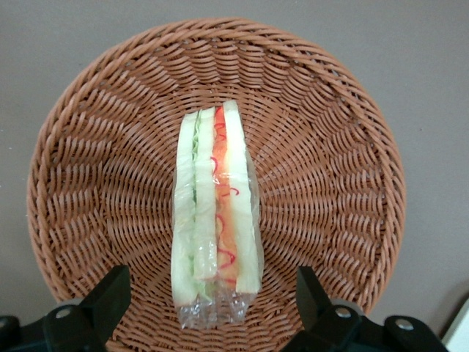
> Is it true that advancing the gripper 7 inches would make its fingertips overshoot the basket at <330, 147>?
Yep
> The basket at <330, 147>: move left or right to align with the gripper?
Left
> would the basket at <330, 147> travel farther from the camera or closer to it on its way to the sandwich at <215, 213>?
Closer
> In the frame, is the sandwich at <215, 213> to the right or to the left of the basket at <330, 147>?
Left
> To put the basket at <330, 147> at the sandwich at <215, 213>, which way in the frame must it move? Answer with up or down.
Down
